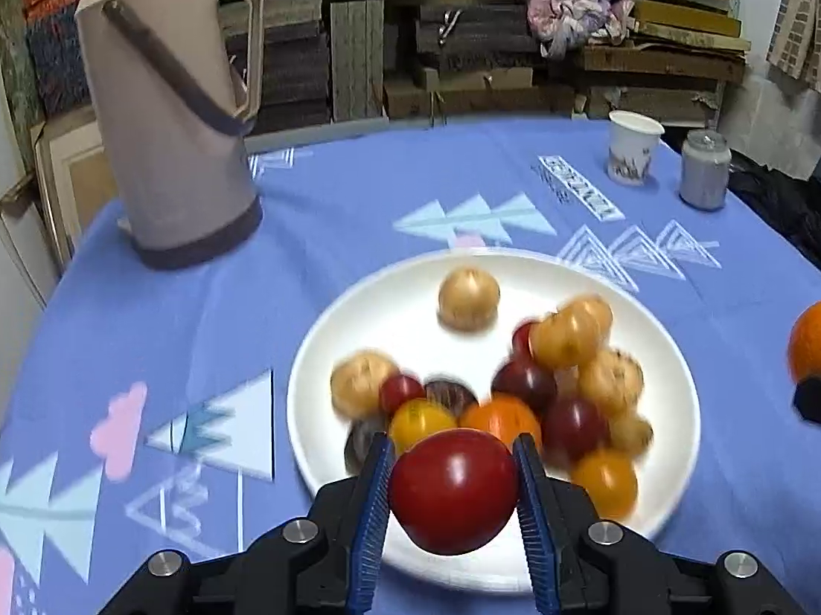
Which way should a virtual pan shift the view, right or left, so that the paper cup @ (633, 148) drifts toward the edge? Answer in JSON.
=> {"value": "left"}
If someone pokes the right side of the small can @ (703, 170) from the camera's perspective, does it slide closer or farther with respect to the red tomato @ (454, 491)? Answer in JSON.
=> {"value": "closer"}
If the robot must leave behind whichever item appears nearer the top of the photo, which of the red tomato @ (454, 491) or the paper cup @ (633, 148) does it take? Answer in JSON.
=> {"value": "the red tomato"}
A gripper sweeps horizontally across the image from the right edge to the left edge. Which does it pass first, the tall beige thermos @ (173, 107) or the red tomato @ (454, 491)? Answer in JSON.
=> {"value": "the red tomato"}
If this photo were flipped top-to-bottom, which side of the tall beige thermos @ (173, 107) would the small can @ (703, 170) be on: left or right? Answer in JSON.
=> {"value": "right"}
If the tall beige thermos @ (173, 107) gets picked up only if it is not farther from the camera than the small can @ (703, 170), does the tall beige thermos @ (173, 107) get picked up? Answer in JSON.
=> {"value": "yes"}
